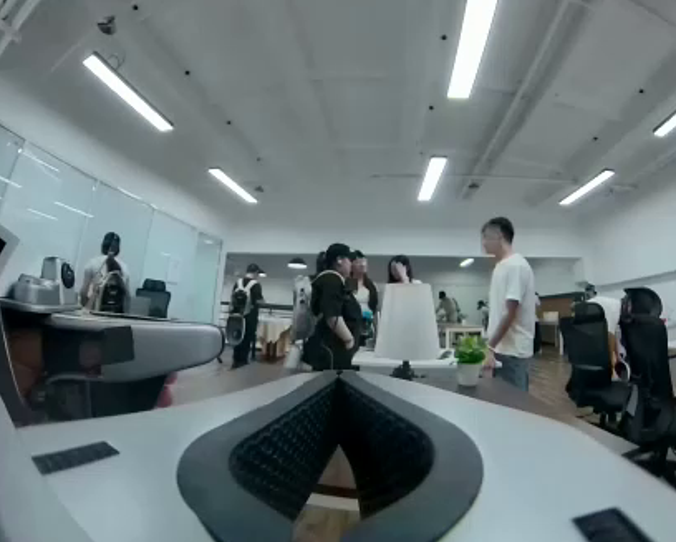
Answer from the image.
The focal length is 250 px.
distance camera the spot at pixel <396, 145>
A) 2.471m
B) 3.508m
B)
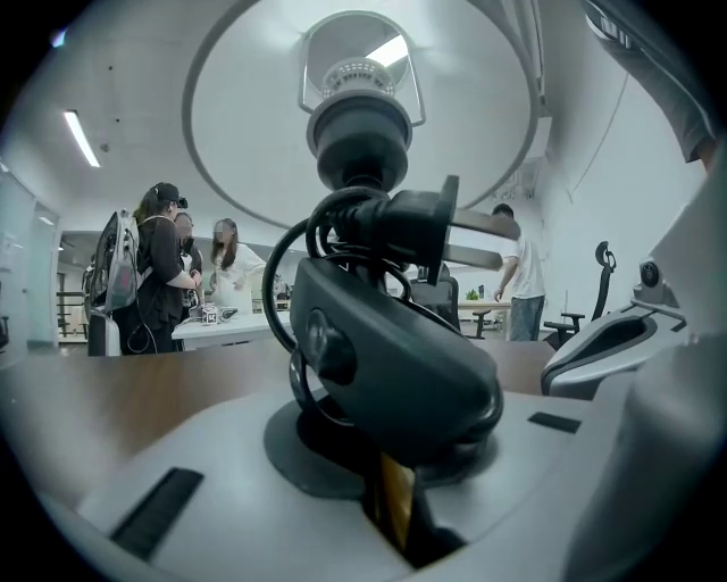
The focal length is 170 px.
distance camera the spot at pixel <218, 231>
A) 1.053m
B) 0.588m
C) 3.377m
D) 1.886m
A)
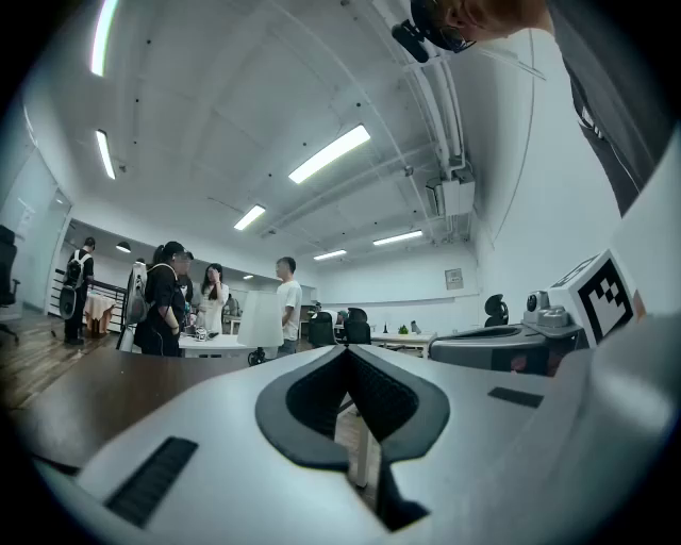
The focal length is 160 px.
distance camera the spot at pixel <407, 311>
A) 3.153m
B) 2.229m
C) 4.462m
C)
